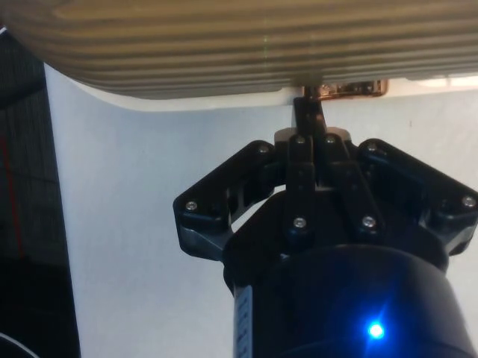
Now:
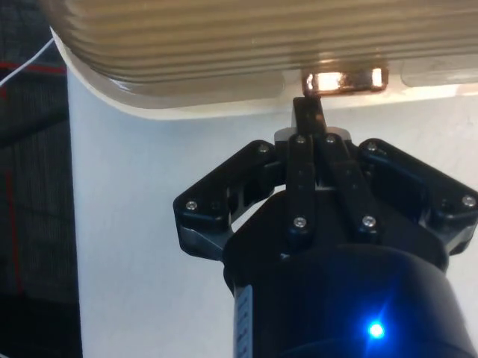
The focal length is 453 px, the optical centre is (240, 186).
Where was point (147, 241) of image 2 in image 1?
[143, 229]
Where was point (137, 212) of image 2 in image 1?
[131, 198]
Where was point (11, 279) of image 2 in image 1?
[12, 244]
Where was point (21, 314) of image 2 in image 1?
[24, 278]
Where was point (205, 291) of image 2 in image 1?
[206, 281]
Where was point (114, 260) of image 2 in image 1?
[109, 248]
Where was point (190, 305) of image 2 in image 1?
[191, 294]
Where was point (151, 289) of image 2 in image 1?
[149, 277]
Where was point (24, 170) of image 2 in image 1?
[19, 134]
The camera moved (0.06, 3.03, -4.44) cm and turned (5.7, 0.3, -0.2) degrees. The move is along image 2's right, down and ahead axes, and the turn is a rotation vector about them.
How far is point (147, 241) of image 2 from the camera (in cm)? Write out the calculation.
Match in image 1: (143, 229)
Lens distortion: small
With the camera's turn undone = (143, 229) rotated by (-5.7, -0.3, 0.2) degrees = (139, 275)
Parallax in y = 275 - 241 = 34 px
Pixels from centre = 275 - 186 = 89 px
Depth = (focal length * move down - pixels from centre * move ahead) / parallax = (453 * 3.03 - 89 * (-4.44)) / 34 = (1372.59 - (-395.16)) / 34 = 1767.75 / 34 = 52.0 cm
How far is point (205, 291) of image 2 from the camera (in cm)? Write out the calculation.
Match in image 1: (206, 281)
Lens distortion: small
With the camera's turn undone = (206, 281) rotated by (-5.7, -0.3, 0.2) degrees = (202, 329)
Parallax in y = 329 - 291 = 38 px
Pixels from centre = 329 - 186 = 143 px
Depth = (focal length * move down - pixels from centre * move ahead) / parallax = (453 * 3.03 - 143 * (-4.44)) / 38 = (1372.59 - (-634.92)) / 38 = 2007.51 / 38 = 52.8 cm
